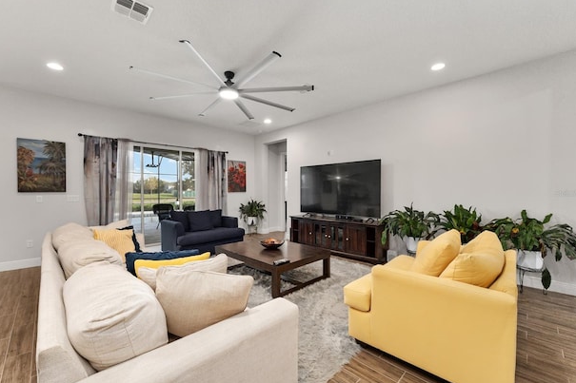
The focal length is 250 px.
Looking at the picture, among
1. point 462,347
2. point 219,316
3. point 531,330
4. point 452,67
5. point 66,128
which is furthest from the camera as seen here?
point 66,128

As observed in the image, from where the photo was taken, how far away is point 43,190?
13.0 feet

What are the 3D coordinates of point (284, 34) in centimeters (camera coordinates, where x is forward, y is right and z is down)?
(252, -4, -159)

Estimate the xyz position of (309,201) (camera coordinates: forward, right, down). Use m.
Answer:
(5.37, 0.47, 0.23)

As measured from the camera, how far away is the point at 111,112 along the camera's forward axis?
4.60 metres

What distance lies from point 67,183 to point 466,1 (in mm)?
5850

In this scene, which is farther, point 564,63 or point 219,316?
point 564,63

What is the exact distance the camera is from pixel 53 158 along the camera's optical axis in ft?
13.2

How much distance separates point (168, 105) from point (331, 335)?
455 centimetres

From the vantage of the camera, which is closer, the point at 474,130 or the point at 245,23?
the point at 245,23

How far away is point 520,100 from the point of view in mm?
3244

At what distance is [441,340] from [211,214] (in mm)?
4136

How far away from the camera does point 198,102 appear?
4354mm

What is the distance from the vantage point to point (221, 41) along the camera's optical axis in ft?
8.60

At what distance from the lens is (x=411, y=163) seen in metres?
4.19

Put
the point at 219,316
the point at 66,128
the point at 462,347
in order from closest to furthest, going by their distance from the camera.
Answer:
the point at 219,316
the point at 462,347
the point at 66,128

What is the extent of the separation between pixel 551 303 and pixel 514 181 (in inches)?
57.3

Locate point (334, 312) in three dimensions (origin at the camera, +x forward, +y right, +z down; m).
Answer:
(2.46, 0.46, 1.20)

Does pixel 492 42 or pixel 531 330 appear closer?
pixel 531 330

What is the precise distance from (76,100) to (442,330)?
230 inches

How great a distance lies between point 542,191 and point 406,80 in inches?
87.2

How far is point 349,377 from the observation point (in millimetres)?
1647

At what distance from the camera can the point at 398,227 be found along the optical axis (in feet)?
12.4
